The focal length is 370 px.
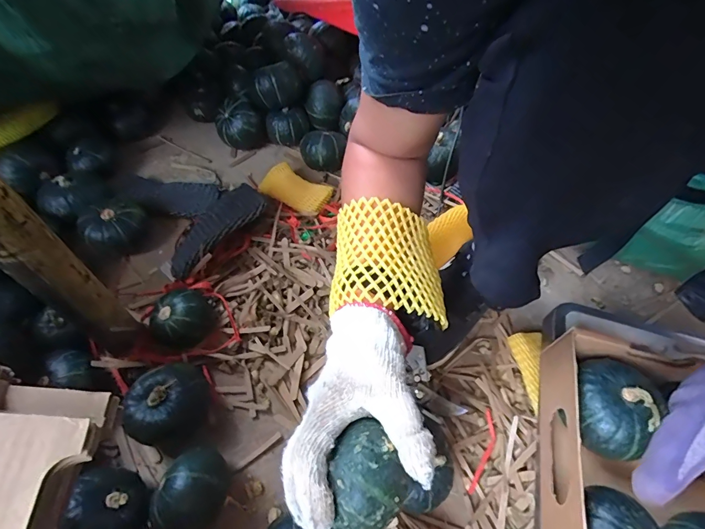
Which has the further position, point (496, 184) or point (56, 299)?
point (56, 299)

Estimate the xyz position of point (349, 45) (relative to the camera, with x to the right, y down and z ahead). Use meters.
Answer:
(-0.006, -0.486, 0.810)

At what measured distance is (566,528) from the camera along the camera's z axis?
280mm

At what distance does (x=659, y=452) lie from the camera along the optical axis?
8.69 inches

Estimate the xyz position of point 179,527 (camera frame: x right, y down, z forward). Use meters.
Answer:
(-0.158, 0.240, 0.334)

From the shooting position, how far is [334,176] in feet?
2.161

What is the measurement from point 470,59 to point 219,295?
404 millimetres

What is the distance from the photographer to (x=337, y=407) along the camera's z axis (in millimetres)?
269

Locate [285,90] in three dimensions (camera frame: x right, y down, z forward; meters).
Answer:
(-0.120, -0.310, 0.650)

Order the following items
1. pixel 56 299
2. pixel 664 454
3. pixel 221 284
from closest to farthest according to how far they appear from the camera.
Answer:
pixel 664 454, pixel 56 299, pixel 221 284

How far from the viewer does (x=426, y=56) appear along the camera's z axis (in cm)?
21.8

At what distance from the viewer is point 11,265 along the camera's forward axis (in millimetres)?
302

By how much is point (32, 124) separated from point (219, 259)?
368mm

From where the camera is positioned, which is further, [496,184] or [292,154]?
[292,154]

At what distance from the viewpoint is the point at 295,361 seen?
18.30 inches

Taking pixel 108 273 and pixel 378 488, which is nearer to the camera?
pixel 378 488

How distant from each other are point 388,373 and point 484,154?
16.9cm

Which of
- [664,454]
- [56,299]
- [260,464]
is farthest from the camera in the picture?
[260,464]

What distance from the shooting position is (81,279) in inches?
14.06

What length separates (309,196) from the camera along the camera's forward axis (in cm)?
59.6

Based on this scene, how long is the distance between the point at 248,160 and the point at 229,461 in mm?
502

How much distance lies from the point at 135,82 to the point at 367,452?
0.613m

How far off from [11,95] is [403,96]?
0.551 m
